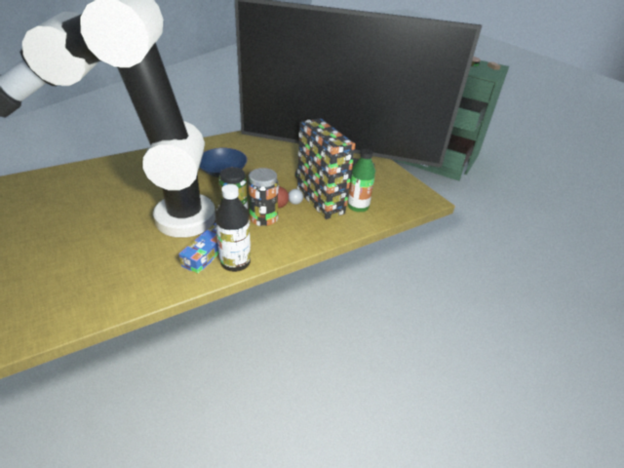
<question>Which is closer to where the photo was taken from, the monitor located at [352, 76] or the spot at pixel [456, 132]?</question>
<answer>The monitor located at [352, 76].</answer>
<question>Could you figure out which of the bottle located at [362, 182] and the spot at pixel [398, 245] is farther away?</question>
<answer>The spot at pixel [398, 245].</answer>
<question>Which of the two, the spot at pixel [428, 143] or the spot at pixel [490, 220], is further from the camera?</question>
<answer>The spot at pixel [490, 220].</answer>
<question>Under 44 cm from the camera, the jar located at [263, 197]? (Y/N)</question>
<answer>N.</answer>
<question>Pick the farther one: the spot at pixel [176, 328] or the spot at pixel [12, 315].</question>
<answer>The spot at pixel [176, 328].</answer>
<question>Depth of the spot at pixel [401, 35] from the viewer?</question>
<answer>99.3 cm.</answer>
